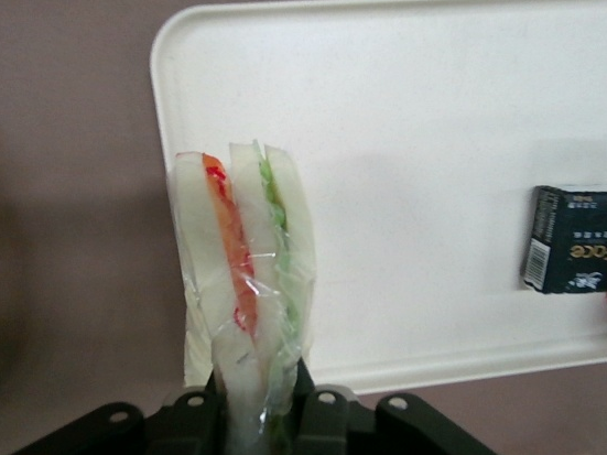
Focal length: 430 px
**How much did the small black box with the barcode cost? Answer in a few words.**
Can't tell from the photo.

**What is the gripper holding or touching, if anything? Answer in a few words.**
A sandwich in clear plastic wrap.

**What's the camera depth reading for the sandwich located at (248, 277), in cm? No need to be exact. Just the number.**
14

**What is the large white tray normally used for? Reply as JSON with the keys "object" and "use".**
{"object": "white tray", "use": "holding or carrying items"}

